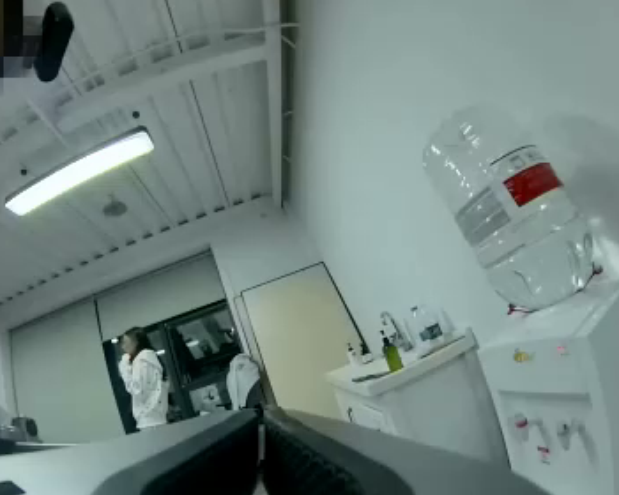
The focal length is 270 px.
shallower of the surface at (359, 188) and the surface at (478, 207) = surface at (478, 207)
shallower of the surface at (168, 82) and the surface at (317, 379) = surface at (168, 82)
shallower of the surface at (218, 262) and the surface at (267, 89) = surface at (267, 89)
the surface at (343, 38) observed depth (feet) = 3.7
